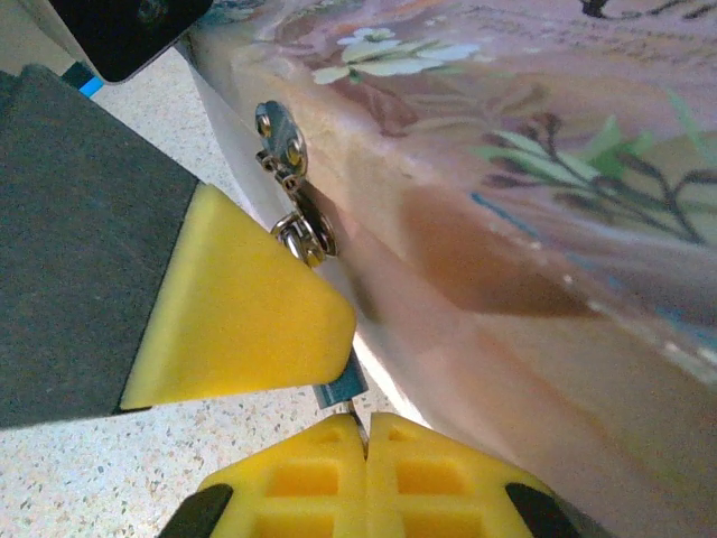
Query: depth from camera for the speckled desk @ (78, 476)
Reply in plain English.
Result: Maybe 223 mm.
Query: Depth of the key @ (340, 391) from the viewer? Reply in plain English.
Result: 86 mm from the camera.
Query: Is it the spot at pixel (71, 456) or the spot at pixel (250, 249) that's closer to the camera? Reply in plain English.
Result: The spot at pixel (250, 249) is nearer the lens.
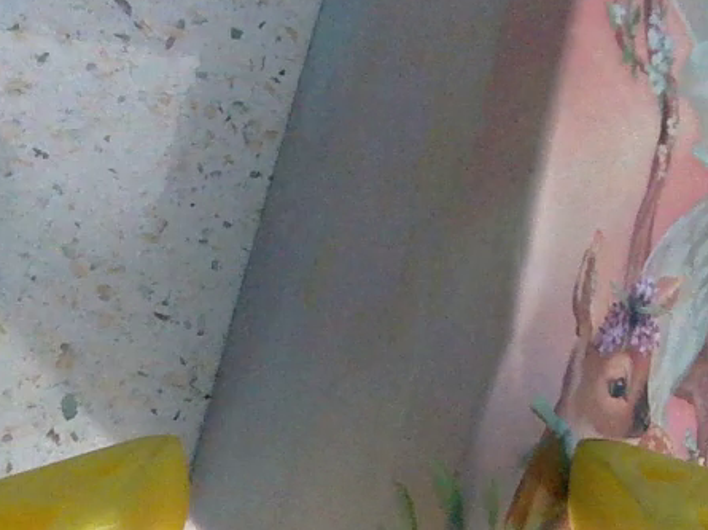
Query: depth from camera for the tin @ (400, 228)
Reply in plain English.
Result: Maybe 104 mm.
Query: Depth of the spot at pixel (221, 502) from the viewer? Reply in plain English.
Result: 134 mm from the camera.
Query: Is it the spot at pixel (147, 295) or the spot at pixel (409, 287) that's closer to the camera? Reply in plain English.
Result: The spot at pixel (409, 287) is nearer the lens.
